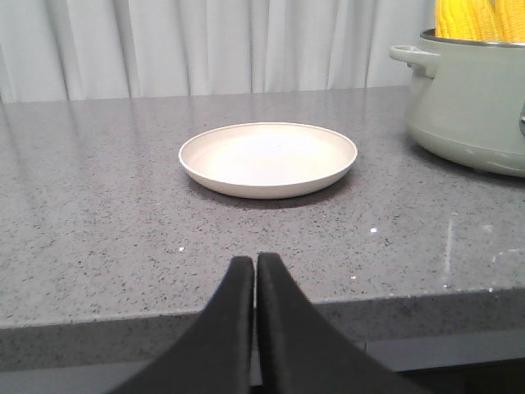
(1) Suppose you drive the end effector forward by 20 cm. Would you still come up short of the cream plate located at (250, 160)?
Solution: yes
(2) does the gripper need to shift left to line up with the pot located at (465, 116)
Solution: no
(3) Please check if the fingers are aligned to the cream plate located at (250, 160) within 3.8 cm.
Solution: no
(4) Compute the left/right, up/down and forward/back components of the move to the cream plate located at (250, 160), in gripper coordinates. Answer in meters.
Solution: 0.003 m to the right, 0.085 m down, 0.358 m forward
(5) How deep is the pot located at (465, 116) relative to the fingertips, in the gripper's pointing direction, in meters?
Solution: 0.298 m
